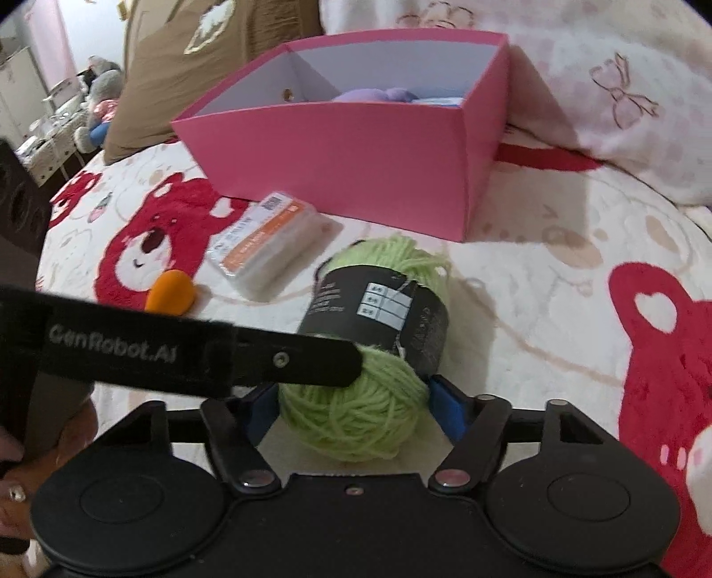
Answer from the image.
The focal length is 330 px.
[request] Out of the surface at (509, 238) and the surface at (593, 315), which one is the farther away? Tell me briefly.
[reply] Probably the surface at (509, 238).
[request] Quick sanity check: the surface at (510, 549) more than 1.6 centimetres out from the camera?
[reply] yes
[request] What's the camera depth reading for the surface at (385, 319)? A rough figure will do. Tell me briefly.
[reply] Roughly 13 centimetres.
[request] How far is the surface at (510, 549) located from the surface at (562, 348)? A rough figure will do. Tell me briefly.
[reply] Straight line: 16 centimetres.
[request] I need to know: is the surface at (382, 94) nearer the camera than the surface at (562, 348) is?
[reply] no
